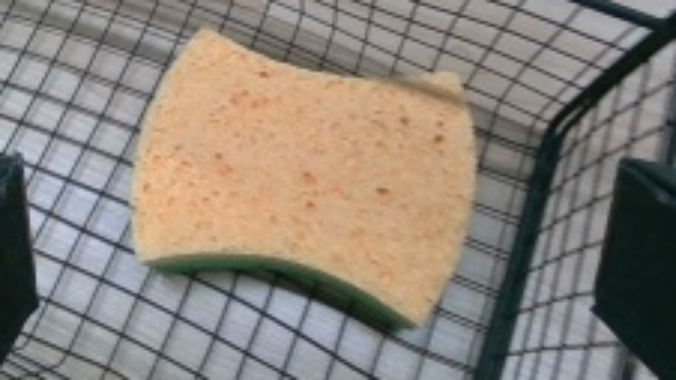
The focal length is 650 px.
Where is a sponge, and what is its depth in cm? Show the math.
Location: (306, 178)
Endpoints: (135, 151), (471, 210)
Size in pixels = √((471 − 135)² + (210 − 151)²) = 341 px
Actual size ≈ 10.0 cm
Distance from the camera = focal length × actual size ÷ size in pixels = 650 × 10.0 ÷ 341 = 19.1 cm
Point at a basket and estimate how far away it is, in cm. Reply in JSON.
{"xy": [587, 100], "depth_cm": 20.2}
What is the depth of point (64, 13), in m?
0.247
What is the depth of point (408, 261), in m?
0.182
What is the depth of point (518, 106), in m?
0.229
